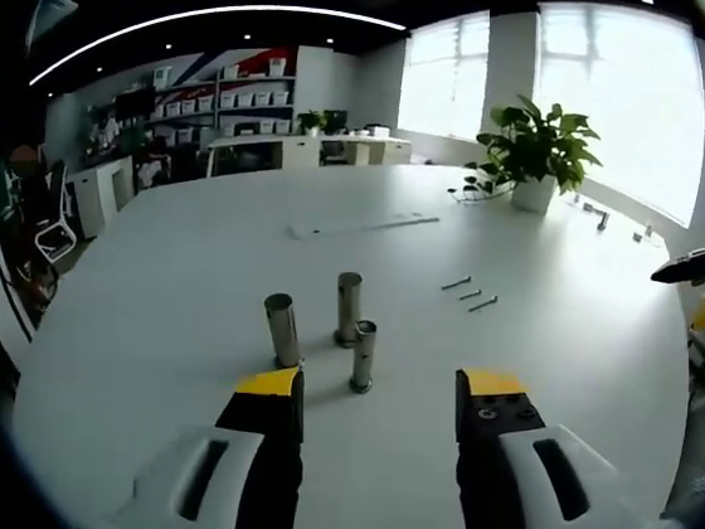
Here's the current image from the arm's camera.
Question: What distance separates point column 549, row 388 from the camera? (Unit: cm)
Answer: 17.2 cm

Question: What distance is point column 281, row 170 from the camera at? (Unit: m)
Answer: 0.880 m

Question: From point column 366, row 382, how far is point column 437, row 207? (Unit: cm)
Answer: 50.7 cm

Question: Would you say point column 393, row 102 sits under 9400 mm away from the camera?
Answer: yes

